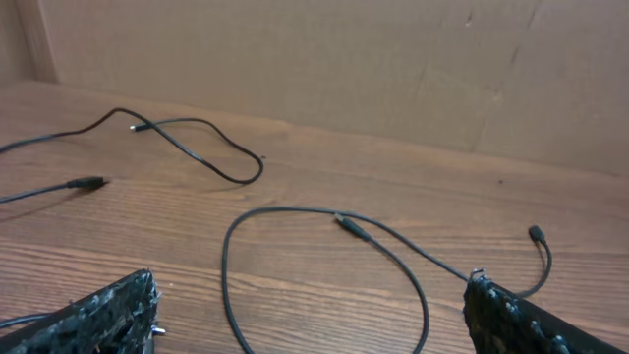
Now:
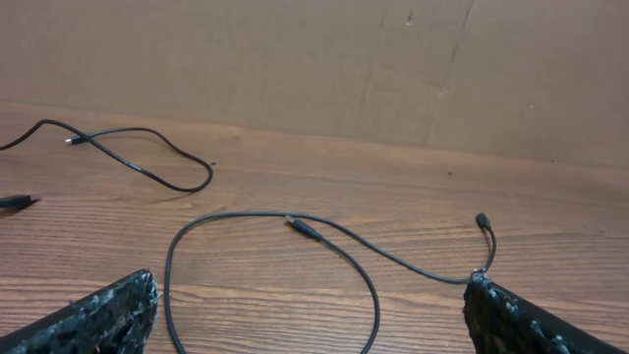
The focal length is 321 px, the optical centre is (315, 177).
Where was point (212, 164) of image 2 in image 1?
[263, 158]
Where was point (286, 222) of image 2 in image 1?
[334, 220]
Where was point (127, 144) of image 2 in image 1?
[183, 133]
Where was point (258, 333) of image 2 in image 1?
[310, 327]
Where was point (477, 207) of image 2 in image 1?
[529, 219]
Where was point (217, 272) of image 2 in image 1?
[270, 264]
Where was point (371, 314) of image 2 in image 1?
[419, 318]
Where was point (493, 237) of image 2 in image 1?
[548, 252]
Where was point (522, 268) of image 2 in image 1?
[580, 288]
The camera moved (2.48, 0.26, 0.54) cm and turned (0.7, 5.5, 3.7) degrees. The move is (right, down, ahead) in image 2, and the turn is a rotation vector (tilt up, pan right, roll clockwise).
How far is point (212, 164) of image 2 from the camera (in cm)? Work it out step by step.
Same point in image 1: (263, 158)
Lens distortion: small
Corrected for the turn = (263, 158) rotated by (-0.7, -5.5, -3.7) degrees = (230, 166)
Disparity in x = 230 − 212 = 18 px
Pixels from centre = 230 − 315 = -85 px
Depth = (focal length × move right − pixels from centre × move ahead) / disparity = (321 × 2.48 − (-85) × 0.54) / 18 = (796.08 − (-45.9)) / 18 = 841.98 / 18 = 46.8 cm
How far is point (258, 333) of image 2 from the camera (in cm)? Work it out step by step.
Same point in image 1: (310, 327)
Lens distortion: small
Corrected for the turn = (310, 327) rotated by (-0.7, -5.5, -3.7) degrees = (289, 334)
Disparity in x = 289 − 258 = 31 px
Pixels from centre = 289 − 315 = -26 px
Depth = (focal length × move right − pixels from centre × move ahead) / disparity = (321 × 2.48 − (-26) × 0.54) / 31 = (796.08 − (-14.04)) / 31 = 810.12 / 31 = 26.1 cm
